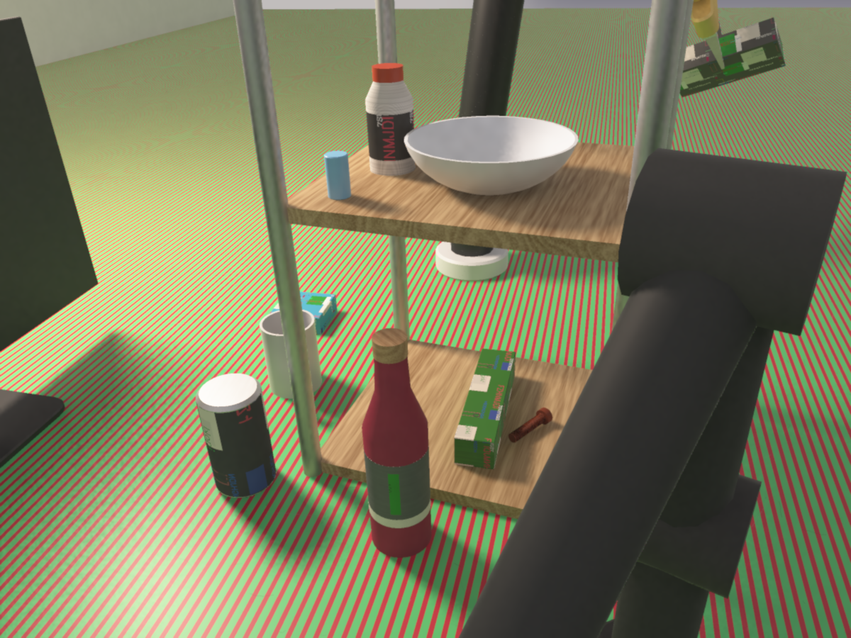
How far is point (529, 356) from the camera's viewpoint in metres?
0.977

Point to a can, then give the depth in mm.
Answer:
(237, 434), 705 mm

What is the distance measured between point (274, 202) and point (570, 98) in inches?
76.68

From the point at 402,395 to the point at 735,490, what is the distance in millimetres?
276

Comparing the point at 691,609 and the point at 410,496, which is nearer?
the point at 691,609

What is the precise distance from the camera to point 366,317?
108.7cm

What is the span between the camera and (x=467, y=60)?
1.059 meters

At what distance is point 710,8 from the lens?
40.22 inches

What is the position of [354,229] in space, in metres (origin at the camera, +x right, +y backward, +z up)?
(-0.062, -0.613, 0.079)

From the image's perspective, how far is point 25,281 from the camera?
912 mm

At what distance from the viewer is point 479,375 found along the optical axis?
84.6 cm

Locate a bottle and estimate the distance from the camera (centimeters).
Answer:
[396, 453], 60.9 centimeters

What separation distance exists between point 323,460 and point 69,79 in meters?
2.807

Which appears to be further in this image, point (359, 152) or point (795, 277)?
point (359, 152)

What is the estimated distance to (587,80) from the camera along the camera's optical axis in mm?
2604

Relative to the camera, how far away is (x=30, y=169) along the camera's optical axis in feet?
2.961

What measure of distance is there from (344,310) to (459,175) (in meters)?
0.546

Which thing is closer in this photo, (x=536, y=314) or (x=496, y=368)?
(x=496, y=368)

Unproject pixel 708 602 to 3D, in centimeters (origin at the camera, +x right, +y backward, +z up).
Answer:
(25.2, -62.0, -25.2)
